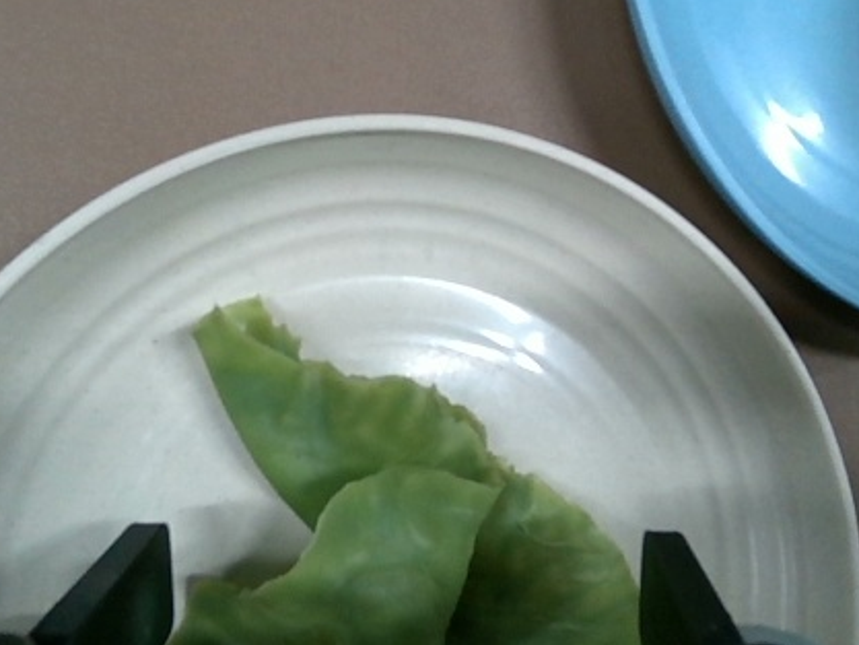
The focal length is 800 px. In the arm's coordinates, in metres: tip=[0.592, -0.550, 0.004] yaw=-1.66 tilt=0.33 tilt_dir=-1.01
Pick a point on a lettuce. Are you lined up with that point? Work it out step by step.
Lettuce: pixel (390, 567)
Spot straight below the gripper: (407, 568)
Offset right in the image ≈ -0.008 m
Offset up in the image ≈ 0.005 m
Image right, in the arm's axes = (cos(yaw), sin(yaw)) = (cos(-1.66), sin(-1.66)) = (-0.089, -0.996)
Image up, in the arm's axes = (-sin(yaw), cos(yaw)) = (0.996, -0.089)
Move = offset right × image right + offset up × image up = -0.008 × (-0.089, -0.996) + 0.005 × (0.996, -0.089) = (0.006, 0.008) m
Target = tip + move = (0.592, -0.550) + (0.006, 0.008) = (0.598, -0.542) m
Length of the move = √(0.006² + 0.008²) = 0.010 m
Lined up (within 0.02 m)? 0.010 < 0.02, so yes
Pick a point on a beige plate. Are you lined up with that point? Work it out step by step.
Beige plate: pixel (60, 361)
Spot straight below the gripper: (407, 568)
Offset right in the image ≈ -0.065 m
Offset up in the image ≈ 0.043 m
Image right, in the arm's axes = (cos(yaw), sin(yaw)) = (cos(-1.66), sin(-1.66)) = (-0.089, -0.996)
Image up, in the arm's axes = (-sin(yaw), cos(yaw)) = (0.996, -0.089)
Move = offset right × image right + offset up × image up = -0.065 × (-0.089, -0.996) + 0.043 × (0.996, -0.089) = (0.049, 0.061) m
Target = tip + move = (0.592, -0.550) + (0.049, 0.061) = (0.641, -0.489) m
Length of the move = √(0.049² + 0.061²) = 0.078 m
Lined up (within 0.02 m)? 0.078 ≥ 0.02, so no
